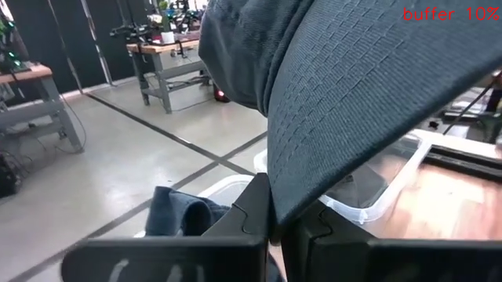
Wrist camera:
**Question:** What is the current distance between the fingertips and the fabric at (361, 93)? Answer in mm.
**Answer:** 57 mm

